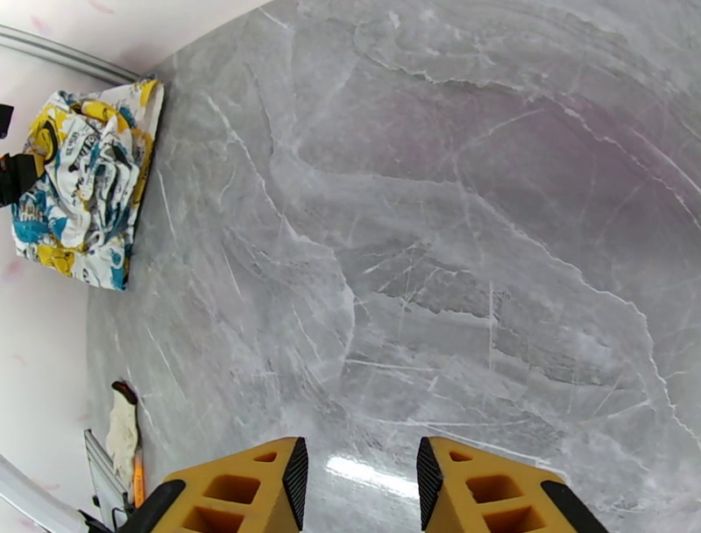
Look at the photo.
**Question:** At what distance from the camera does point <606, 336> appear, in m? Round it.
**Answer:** 0.17 meters.

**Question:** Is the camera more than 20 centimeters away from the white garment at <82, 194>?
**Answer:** Yes.

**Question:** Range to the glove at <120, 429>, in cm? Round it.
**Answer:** 41 centimeters.

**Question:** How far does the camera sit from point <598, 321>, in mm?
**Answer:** 173 millimeters.

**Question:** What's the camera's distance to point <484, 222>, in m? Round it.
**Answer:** 0.21 meters.

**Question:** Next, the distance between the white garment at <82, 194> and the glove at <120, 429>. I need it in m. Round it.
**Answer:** 0.34 meters.

